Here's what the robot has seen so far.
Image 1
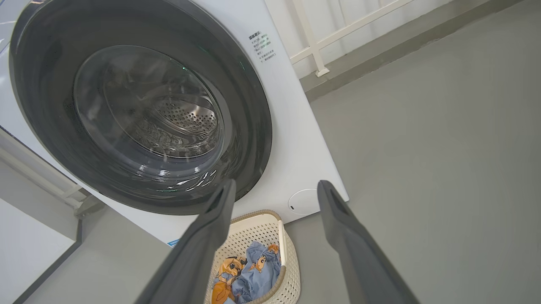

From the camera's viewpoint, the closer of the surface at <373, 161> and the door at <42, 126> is the door at <42, 126>.
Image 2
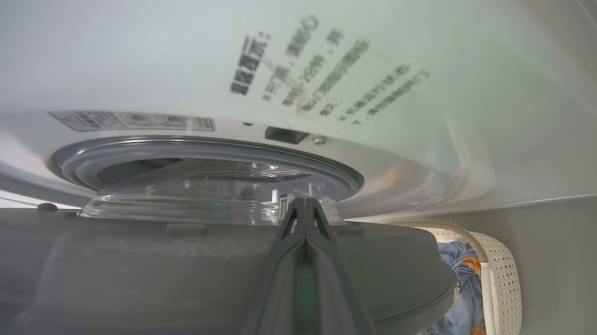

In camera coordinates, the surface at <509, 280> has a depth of 33.9 cm.
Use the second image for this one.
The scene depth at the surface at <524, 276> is 36.7 cm.
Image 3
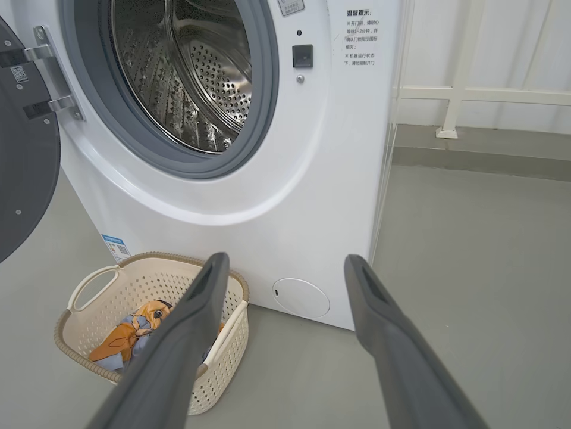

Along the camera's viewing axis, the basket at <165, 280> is 58.3 cm out.
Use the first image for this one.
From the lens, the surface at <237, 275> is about 54.1 cm away.
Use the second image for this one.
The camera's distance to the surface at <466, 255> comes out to 41.1 cm.
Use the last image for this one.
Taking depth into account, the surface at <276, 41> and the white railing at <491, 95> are 93.5 cm apart.
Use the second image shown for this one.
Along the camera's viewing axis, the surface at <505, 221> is 40.7 cm out.
